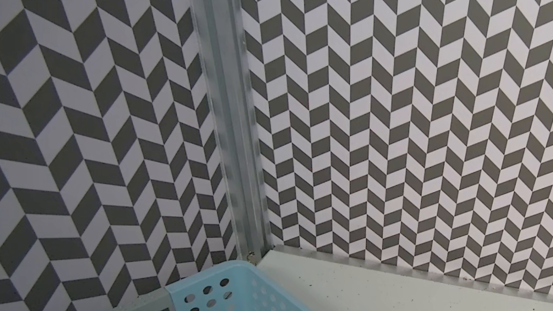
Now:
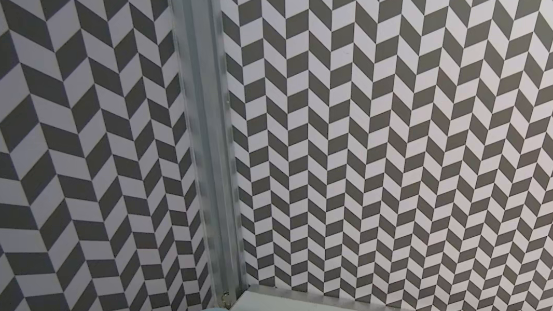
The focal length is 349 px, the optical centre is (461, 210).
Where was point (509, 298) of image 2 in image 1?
[543, 262]
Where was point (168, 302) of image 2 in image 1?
[192, 258]
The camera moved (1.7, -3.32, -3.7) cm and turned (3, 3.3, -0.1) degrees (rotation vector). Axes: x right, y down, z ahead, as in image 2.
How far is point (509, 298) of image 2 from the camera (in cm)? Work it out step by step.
Same point in image 1: (543, 262)
Lens distortion: small, but non-square pixels can throw off triangulation
Depth by eye ≈ 56.9 cm
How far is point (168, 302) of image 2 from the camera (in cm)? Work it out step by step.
Same point in image 1: (192, 258)
Lens distortion: small, but non-square pixels can throw off triangulation
Depth by eye ≈ 44.5 cm
